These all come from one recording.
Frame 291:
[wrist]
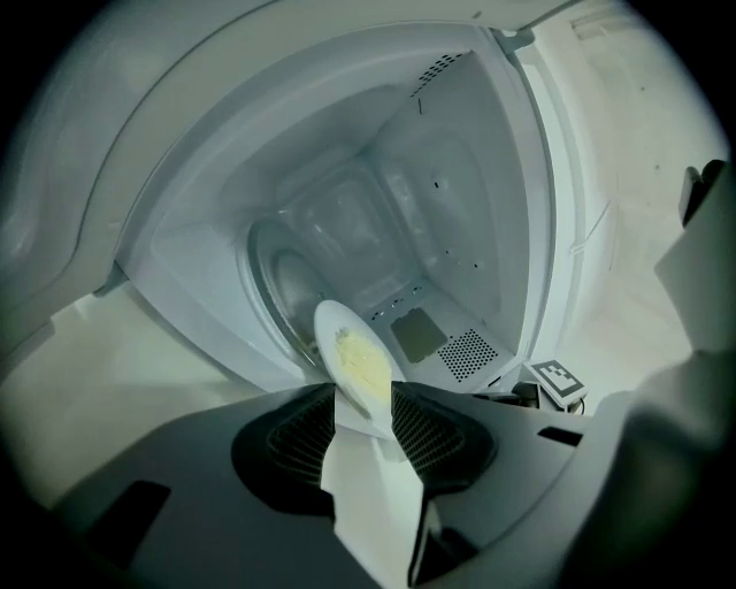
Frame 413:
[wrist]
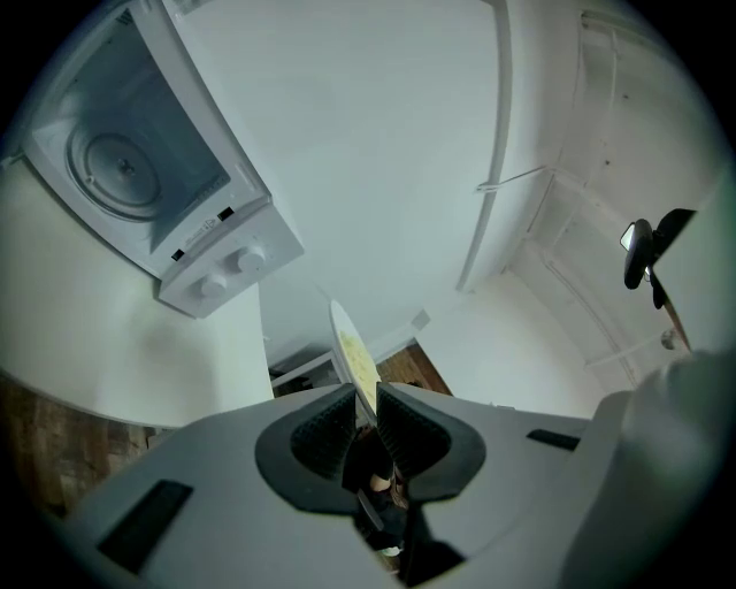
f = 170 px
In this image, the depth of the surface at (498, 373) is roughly 161.4 cm.
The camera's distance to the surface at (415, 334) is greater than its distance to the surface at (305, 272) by 119.3 cm.
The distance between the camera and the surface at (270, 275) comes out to 75.7 cm.
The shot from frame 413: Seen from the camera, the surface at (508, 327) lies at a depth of 181.9 cm.
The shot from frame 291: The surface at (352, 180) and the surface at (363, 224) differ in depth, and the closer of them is the surface at (352, 180).
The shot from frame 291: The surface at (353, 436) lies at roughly 18.7 cm from the camera.
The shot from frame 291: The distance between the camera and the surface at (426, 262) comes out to 34.5 cm.
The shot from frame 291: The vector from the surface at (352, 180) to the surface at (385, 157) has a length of 8.2 cm.
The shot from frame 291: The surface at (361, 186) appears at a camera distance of 27.5 cm.
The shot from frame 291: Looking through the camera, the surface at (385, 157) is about 20.3 cm away.
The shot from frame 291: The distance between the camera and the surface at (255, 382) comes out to 10.4 cm.
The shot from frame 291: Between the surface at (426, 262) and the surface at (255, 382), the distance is 33.8 cm.
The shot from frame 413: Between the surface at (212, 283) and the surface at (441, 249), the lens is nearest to the surface at (212, 283).
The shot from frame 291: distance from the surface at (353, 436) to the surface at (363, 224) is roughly 33.4 cm
